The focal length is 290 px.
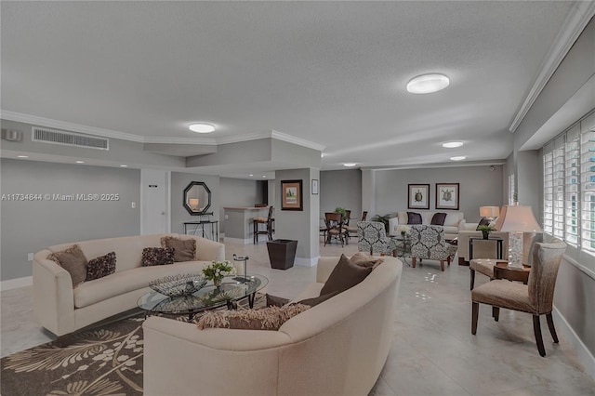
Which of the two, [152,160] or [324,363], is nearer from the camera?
[324,363]

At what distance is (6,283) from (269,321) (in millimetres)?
5397

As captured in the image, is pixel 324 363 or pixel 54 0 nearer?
pixel 324 363

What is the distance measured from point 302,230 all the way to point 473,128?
3.56 meters

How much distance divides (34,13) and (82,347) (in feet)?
9.03

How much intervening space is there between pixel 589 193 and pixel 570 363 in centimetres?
144

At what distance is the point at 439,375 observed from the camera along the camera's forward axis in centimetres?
225

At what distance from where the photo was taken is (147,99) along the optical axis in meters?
3.16

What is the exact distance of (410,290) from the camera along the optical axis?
4.35 m

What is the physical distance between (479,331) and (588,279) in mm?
1070

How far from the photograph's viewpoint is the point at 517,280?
3047mm

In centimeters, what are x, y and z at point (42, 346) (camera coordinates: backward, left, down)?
(-274, 244, 142)

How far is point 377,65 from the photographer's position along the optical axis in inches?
93.4

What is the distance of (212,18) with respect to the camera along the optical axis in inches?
68.9

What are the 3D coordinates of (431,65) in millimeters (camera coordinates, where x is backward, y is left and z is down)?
(-2373, -1112, -1096)

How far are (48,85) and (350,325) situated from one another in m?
3.48

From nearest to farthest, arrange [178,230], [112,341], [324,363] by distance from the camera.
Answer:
[324,363]
[112,341]
[178,230]

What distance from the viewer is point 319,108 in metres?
3.49

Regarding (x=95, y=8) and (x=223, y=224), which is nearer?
(x=95, y=8)

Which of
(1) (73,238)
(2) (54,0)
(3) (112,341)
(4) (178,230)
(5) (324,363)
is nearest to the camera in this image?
(5) (324,363)

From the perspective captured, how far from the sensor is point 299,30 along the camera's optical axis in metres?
1.87

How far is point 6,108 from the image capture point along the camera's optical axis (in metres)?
3.47

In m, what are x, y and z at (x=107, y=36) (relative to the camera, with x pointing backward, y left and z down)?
(-1.95, 1.29, -1.10)
